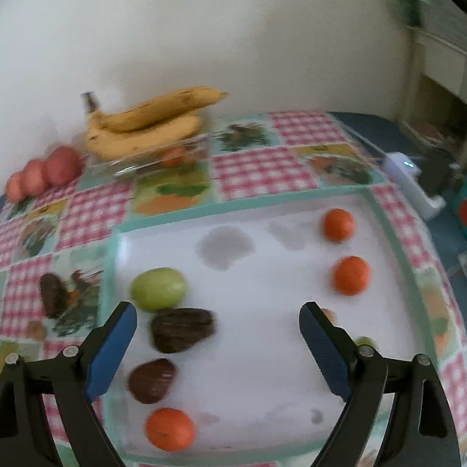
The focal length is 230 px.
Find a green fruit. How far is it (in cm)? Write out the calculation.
Pixel: (158, 288)
Edge pixels: (153, 268), (163, 308)
Apparent size = sqrt((163 - 153)**2 + (308 - 268)**2) = 41 px
Real size ~ 3.4 cm
Distance from the camera = focal length * real size / apparent size = 230 * 3.4 / 41 = 19.1 cm
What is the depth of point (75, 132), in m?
0.362
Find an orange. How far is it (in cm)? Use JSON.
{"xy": [169, 429], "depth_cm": 11.9}
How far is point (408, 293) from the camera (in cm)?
16.0
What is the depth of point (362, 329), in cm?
16.3
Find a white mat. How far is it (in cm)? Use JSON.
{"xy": [266, 359], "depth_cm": 16.6}
